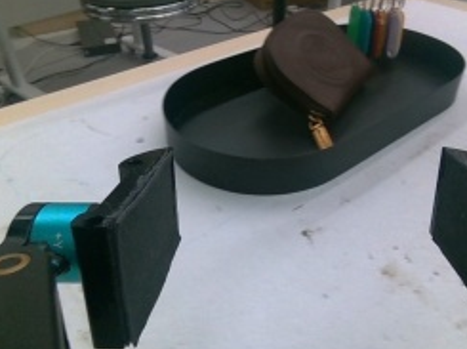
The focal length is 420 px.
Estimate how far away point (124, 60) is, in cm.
200.7
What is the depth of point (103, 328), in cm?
7.5
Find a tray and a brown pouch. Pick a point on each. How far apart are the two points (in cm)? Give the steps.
Tray: at (239, 138), depth ≈ 32.6 cm
Brown pouch: at (311, 65), depth ≈ 33.3 cm
Offset in the image plane ≈ 8.2 cm
Depth offset = 33.3 − 32.6 = 0.7 cm
Straight-line distance = √(offset in the image plane² + depth offset²) = √(8.2² + 0.7²) = 8.2 cm
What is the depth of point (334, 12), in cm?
60.5
